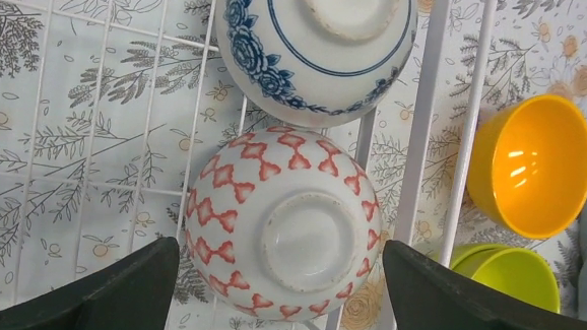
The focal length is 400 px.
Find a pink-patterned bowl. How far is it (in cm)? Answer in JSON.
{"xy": [283, 217], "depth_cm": 18.5}
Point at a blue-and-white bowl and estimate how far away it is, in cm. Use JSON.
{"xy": [317, 26], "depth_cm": 18.4}
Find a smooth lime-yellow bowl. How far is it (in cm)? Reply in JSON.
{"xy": [516, 272], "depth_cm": 30.9}
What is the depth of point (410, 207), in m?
0.205
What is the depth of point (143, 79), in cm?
25.5
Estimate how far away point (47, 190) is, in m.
0.243
